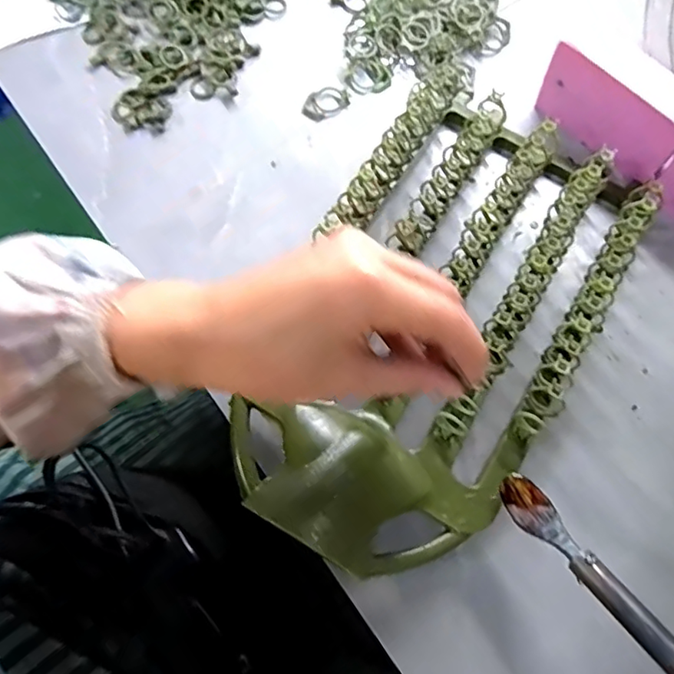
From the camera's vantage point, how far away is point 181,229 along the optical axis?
1.417 ft

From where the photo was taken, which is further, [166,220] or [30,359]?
[166,220]

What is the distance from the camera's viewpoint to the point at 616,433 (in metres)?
0.366

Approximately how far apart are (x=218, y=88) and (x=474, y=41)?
8.25 inches

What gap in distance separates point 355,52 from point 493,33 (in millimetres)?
115

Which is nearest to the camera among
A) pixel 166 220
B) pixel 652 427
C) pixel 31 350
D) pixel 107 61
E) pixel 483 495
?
pixel 31 350

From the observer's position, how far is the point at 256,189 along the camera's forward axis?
43.7 cm

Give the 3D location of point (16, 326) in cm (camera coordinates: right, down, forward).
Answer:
(-12.6, -0.4, 23.6)

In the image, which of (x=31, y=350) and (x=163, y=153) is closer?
(x=31, y=350)

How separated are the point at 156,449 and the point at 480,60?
42.6 cm

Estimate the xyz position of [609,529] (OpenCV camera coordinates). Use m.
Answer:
(0.172, 0.121, 0.340)

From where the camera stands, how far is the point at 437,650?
1.094 feet

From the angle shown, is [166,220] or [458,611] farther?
[166,220]

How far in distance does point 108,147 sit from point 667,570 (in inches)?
19.53

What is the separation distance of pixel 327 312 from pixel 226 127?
0.917ft

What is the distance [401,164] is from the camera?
1.330 feet

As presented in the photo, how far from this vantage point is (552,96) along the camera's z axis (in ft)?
1.379

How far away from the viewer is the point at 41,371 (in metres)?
0.244

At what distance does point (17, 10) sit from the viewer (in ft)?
1.638

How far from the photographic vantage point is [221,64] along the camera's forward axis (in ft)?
1.532

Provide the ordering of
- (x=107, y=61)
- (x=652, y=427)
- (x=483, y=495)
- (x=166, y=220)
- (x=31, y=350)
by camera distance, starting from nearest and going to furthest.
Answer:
(x=31, y=350)
(x=483, y=495)
(x=652, y=427)
(x=166, y=220)
(x=107, y=61)

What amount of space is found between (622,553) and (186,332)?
0.291 metres

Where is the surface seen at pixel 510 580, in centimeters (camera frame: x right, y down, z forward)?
(10.8, 15.2, 34.1)
